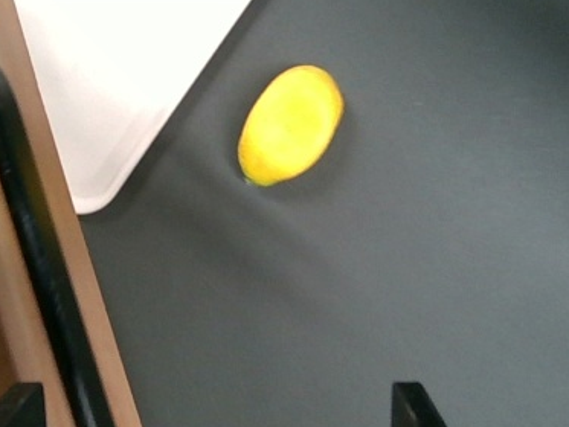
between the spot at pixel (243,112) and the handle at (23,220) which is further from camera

spot at pixel (243,112)

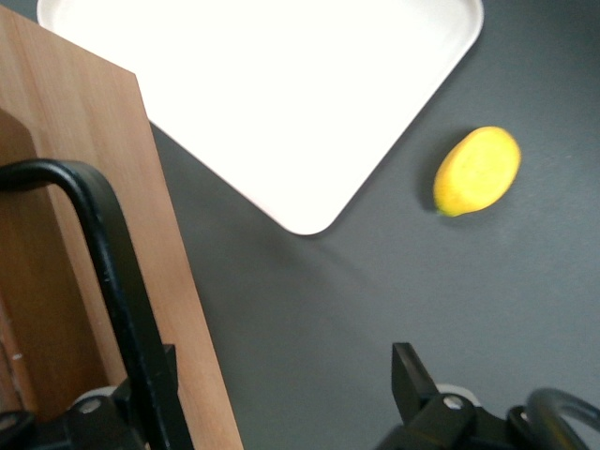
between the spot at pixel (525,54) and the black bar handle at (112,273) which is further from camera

spot at pixel (525,54)

